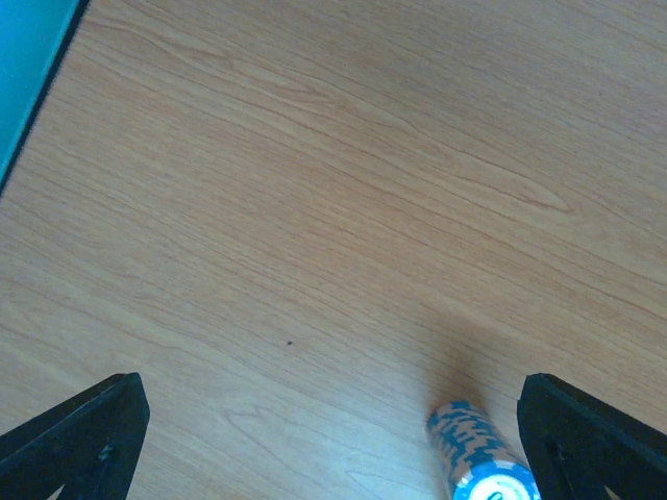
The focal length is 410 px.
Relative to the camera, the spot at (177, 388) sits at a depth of 256 mm.
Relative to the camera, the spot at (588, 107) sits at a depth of 235 mm.
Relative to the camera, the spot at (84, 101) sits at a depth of 255 mm.
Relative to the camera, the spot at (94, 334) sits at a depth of 258 mm.
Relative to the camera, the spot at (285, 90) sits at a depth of 247 mm.
